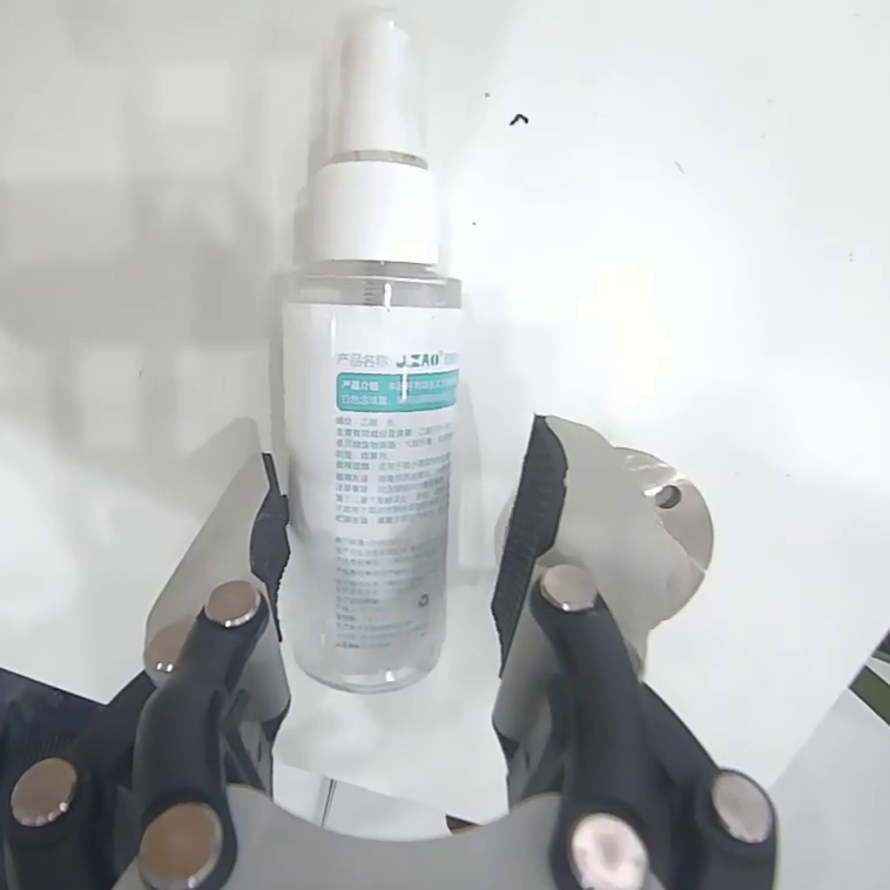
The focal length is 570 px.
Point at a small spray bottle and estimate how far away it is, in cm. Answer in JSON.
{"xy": [373, 314], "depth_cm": 10.0}
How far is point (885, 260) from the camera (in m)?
0.138
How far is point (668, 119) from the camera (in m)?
0.130
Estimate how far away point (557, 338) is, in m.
0.146
